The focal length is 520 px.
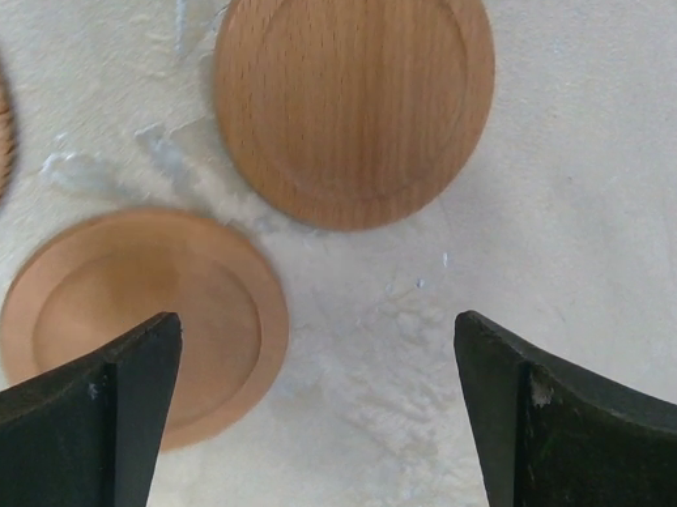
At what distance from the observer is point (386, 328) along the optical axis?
0.20 metres

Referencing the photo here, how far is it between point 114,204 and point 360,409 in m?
0.13

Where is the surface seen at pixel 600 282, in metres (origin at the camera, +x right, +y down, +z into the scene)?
(0.118, 0.013, 0.233)

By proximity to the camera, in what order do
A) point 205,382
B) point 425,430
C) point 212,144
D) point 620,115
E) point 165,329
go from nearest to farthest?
point 165,329, point 212,144, point 205,382, point 620,115, point 425,430

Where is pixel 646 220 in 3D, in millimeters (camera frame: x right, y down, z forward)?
(134, -14, 227)

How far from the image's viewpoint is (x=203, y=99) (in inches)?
5.81

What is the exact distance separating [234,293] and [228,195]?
0.106 feet

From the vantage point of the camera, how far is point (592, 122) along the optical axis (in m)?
0.20

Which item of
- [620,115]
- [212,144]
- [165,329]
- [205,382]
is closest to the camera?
[165,329]

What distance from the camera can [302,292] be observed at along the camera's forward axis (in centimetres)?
18.3

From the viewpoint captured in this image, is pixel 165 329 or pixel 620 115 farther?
pixel 620 115

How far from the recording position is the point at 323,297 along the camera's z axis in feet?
0.61

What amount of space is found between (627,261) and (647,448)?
196mm

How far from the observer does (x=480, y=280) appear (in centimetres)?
20.9

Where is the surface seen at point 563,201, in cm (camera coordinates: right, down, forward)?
(9.0, -2.1, 20.8)

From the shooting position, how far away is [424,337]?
21.0 cm

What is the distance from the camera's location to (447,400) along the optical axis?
229mm

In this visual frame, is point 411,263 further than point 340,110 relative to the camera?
Yes

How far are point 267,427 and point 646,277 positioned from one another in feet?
0.61

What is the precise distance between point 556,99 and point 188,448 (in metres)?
0.19

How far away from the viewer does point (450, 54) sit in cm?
16.2

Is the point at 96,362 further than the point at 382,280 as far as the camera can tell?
No

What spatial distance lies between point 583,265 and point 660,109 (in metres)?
0.07
